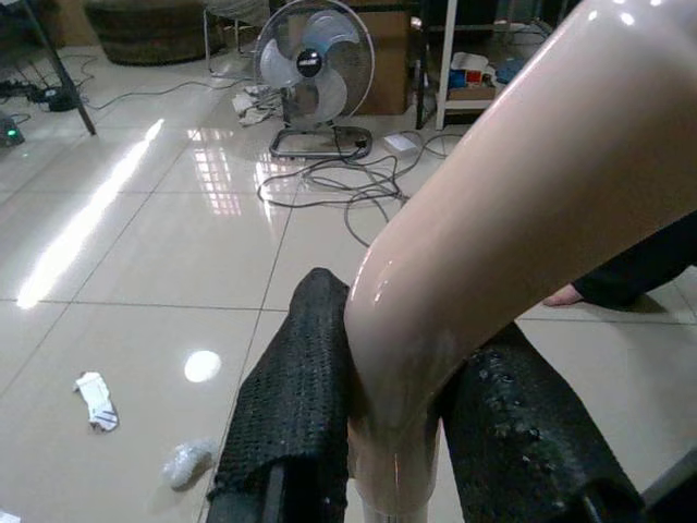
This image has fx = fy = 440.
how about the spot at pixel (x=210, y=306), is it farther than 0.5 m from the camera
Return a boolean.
true

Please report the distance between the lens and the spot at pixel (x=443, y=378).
approx. 0.069 m

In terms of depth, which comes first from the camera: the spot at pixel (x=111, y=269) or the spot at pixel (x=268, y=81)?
the spot at pixel (x=111, y=269)

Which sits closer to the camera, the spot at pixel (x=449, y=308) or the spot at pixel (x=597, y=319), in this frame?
the spot at pixel (x=449, y=308)

